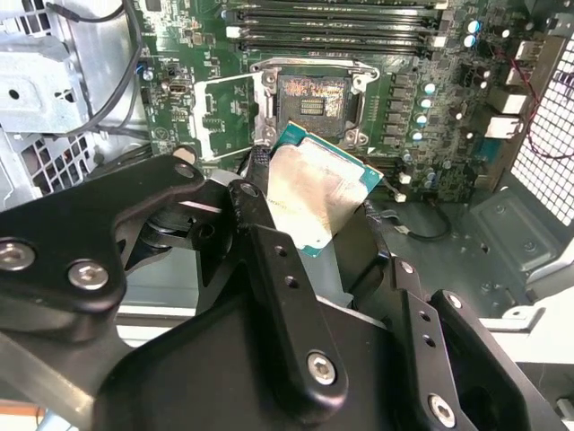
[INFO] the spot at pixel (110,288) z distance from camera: 6.2 centimetres
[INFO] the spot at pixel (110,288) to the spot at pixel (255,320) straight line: 2.8 centimetres
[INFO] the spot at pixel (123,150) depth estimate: 34.4 centimetres
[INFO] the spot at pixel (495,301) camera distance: 24.1 centimetres
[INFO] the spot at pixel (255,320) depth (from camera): 7.3 centimetres
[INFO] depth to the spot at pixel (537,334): 23.3 centimetres
